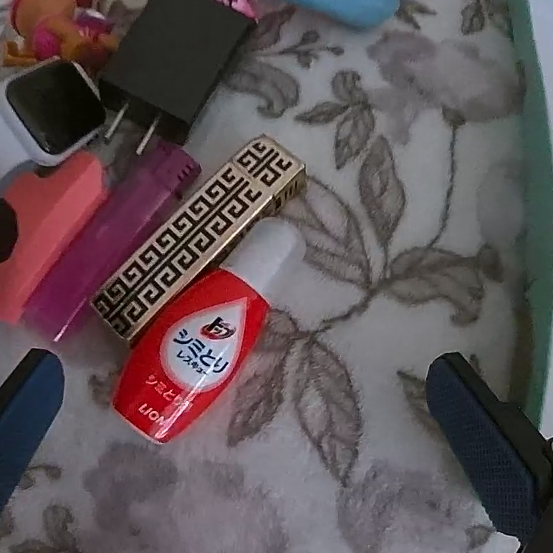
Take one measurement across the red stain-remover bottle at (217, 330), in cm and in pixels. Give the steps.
Real size ≈ 2.5 cm
Opposite edges: (179, 297), (246, 355)
Apparent size = √((246 − 179)² + (355 − 297)²) = 89 px
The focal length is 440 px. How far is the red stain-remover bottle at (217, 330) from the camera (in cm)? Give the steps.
Distance from the camera = focal length × real size / apparent size = 440 × 2.5 / 89 = 12.4 cm
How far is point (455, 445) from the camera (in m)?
0.086
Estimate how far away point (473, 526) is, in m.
0.102
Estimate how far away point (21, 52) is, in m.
0.164
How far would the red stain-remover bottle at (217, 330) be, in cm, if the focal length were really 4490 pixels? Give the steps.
Distance from the camera = focal length × real size / apparent size = 4490 × 2.5 / 89 = 126.1 cm
